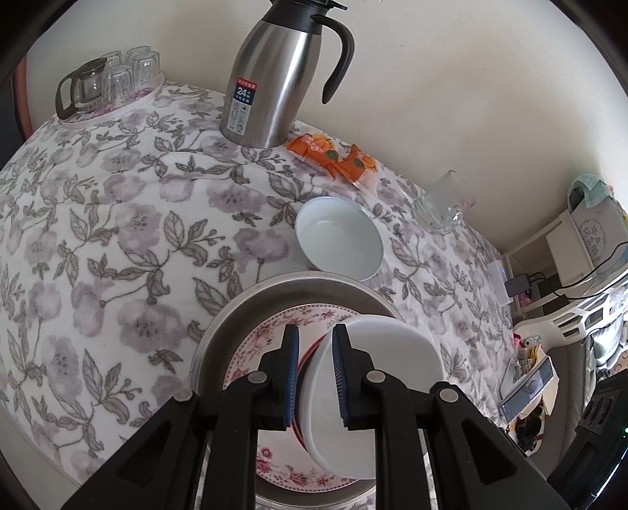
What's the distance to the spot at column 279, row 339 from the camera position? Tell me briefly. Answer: That's 21.3 cm.
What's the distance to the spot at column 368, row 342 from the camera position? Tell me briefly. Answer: That's 15.2 cm.
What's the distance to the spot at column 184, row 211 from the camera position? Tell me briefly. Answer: That's 26.3 cm.
